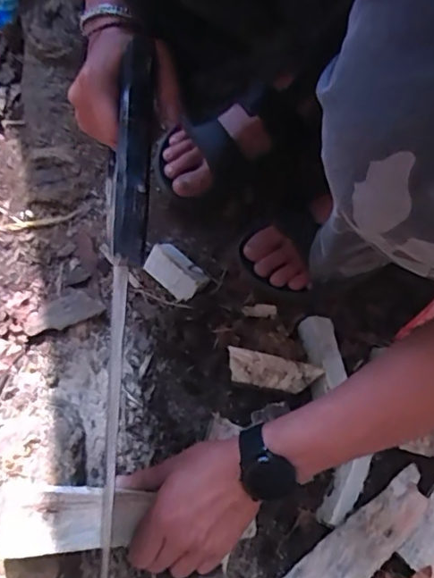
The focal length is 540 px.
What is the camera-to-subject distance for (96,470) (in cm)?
51.2

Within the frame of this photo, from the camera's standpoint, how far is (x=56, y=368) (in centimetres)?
56.1

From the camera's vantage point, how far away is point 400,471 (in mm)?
521

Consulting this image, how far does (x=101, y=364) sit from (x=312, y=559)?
281mm

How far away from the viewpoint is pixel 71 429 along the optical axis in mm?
514

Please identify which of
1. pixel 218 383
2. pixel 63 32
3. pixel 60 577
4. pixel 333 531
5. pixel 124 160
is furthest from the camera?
pixel 63 32

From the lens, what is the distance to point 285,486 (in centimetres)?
43.5

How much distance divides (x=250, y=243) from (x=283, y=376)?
0.497 ft

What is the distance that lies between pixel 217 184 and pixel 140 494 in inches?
14.00

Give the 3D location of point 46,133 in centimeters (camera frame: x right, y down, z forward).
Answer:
(-19.9, -18.1, 65.4)

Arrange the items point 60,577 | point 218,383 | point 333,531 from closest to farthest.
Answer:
point 60,577, point 333,531, point 218,383

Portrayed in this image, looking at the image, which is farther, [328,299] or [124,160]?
[328,299]

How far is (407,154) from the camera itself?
20.2 cm

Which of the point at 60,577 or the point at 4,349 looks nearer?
the point at 60,577

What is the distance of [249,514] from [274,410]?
11.9 cm

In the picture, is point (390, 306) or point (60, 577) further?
point (390, 306)

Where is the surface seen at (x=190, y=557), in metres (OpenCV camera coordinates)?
(-0.022, 0.221, 0.434)

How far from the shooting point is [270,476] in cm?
43.2

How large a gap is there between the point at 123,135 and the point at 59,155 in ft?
0.855

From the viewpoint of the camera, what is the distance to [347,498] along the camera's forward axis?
516 mm

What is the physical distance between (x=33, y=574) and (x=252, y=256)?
36.7cm

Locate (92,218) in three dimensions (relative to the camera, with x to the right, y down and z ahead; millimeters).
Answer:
(-143, -80, 635)

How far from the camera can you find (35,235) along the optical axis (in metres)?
0.624
